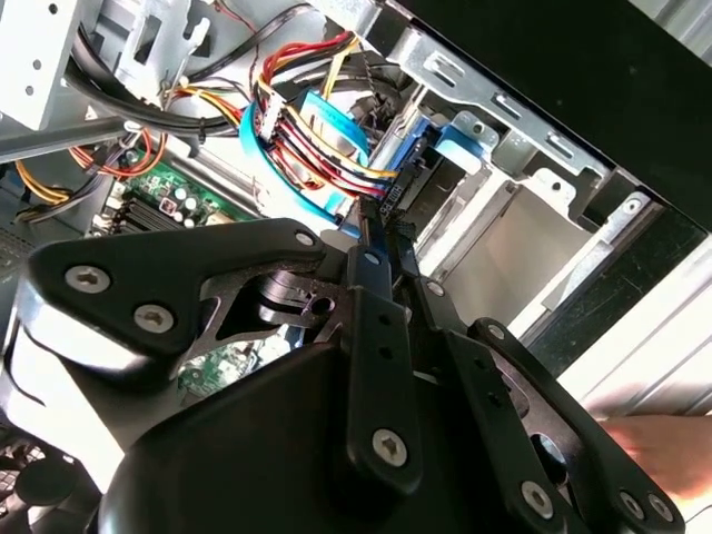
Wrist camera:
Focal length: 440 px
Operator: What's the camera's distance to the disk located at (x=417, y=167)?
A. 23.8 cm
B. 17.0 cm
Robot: B
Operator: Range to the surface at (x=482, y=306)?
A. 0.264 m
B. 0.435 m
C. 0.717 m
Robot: A
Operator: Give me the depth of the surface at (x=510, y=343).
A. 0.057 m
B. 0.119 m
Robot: B
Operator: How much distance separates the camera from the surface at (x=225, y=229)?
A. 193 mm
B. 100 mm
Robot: B
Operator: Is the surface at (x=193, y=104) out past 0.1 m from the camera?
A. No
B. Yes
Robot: B
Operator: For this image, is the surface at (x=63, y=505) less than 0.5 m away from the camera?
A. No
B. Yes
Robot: B
